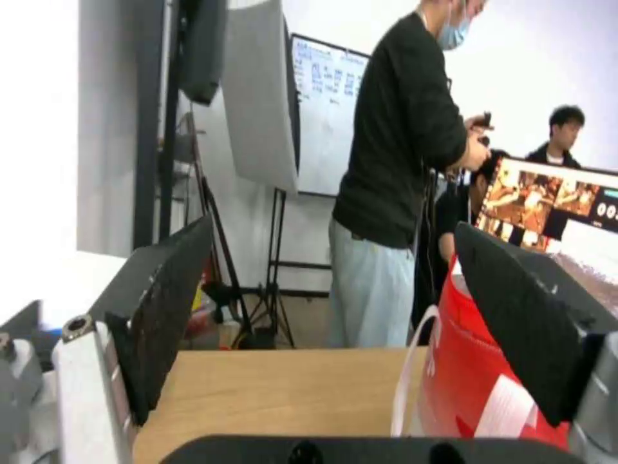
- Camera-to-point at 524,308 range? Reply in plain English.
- I'd estimate 3.6 inches.
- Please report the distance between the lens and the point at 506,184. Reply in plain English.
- That's 61.0 inches.
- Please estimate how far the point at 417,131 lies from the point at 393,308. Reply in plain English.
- Around 18.5 inches.
